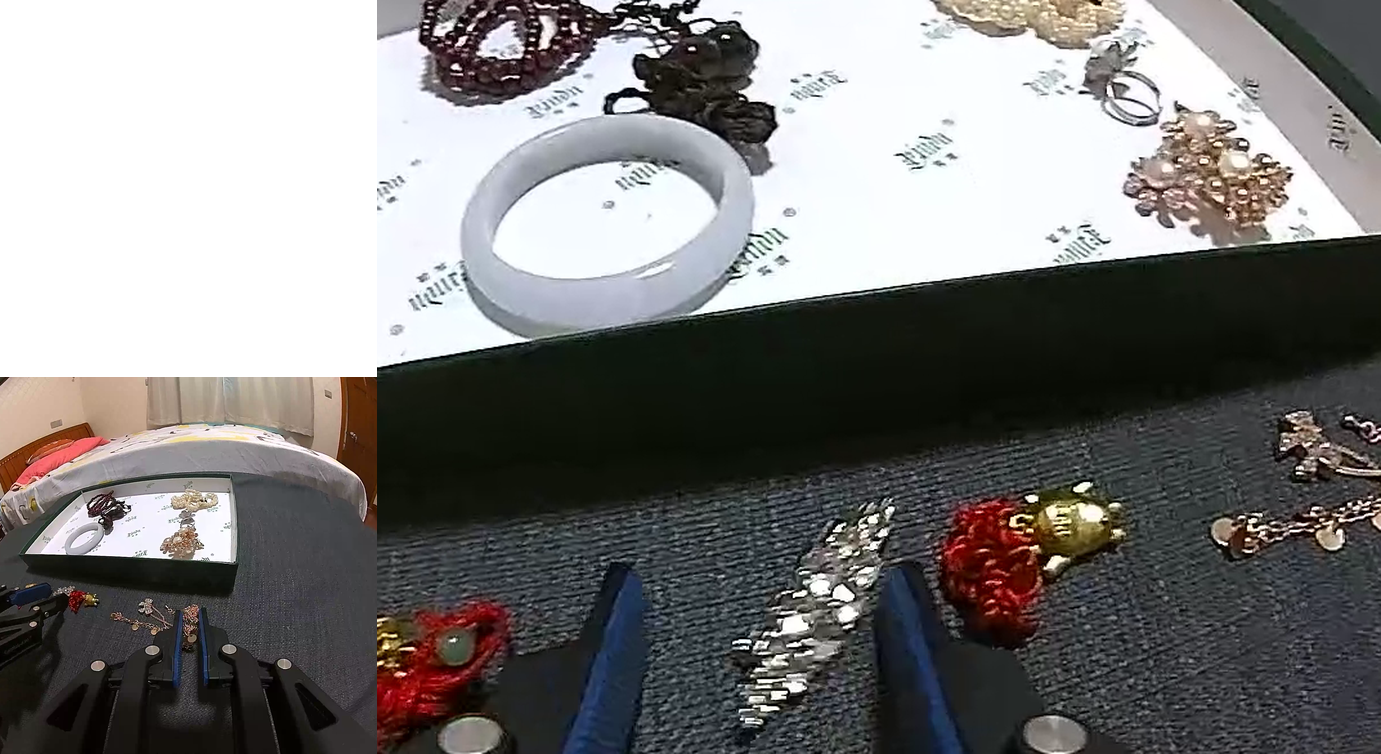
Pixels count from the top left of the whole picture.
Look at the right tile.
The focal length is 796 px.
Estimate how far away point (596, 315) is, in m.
0.158
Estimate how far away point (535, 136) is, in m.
0.208
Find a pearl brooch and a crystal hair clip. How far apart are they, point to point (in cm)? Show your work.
Pearl brooch: at (1208, 174), depth ≈ 17.5 cm
Crystal hair clip: at (815, 610), depth ≈ 12.5 cm
Offset in the image plane ≈ 13.8 cm
Depth offset = 17.5 - 12.5 = 5.0 cm
Total distance = √(offset in the image plane² + depth offset²) = √(13.8² + 5.0²) = 14.7 cm
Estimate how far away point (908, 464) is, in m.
0.144
